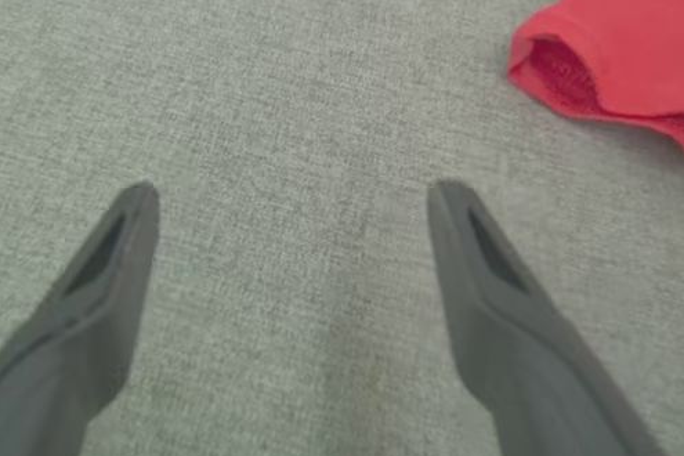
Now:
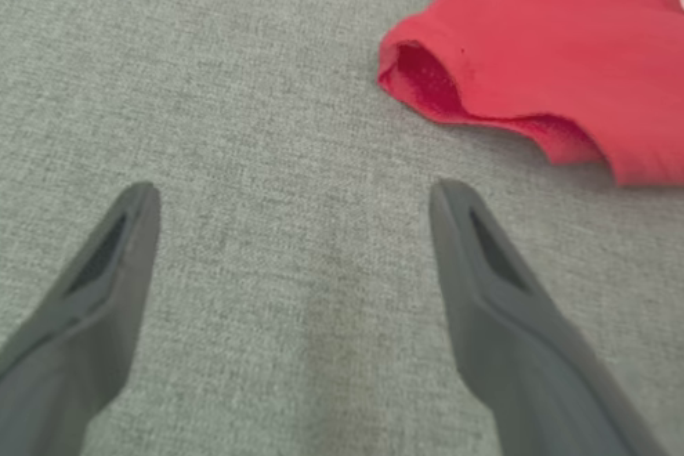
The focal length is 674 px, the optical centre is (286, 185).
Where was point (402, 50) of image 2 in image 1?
[537, 43]
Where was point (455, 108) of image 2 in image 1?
[590, 104]
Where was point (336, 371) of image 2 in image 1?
hidden
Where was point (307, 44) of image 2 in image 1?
[435, 36]
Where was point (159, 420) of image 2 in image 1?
[309, 398]
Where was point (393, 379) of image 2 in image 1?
hidden
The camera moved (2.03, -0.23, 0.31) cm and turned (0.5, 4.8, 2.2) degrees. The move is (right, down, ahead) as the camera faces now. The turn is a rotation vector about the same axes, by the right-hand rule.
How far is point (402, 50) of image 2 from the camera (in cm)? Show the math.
Same point in image 1: (537, 43)
Lens distortion: small
With the camera's turn undone = (537, 43) rotated by (-0.5, -4.8, -2.2) degrees = (469, 45)
Parallax in x = 469 - 402 = 67 px
Pixels from centre = 469 - 286 = 183 px
Depth = (focal length × move right - pixels from centre × move ahead) / parallax = (674 × 2.03 - 183 × 0.31) / 67 = (1368.22 - 56.73) / 67 = 1311.49 / 67 = 19.6 cm
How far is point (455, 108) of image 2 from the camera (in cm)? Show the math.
Same point in image 1: (590, 104)
Lens distortion: small
With the camera's turn undone = (590, 104) rotated by (-0.5, -4.8, -2.2) degrees = (521, 102)
Parallax in x = 521 - 455 = 66 px
Pixels from centre = 521 - 286 = 235 px
Depth = (focal length × move right - pixels from centre × move ahead) / parallax = (674 × 2.03 - 235 × 0.31) / 66 = (1368.22 - 72.85) / 66 = 1295.37 / 66 = 19.6 cm
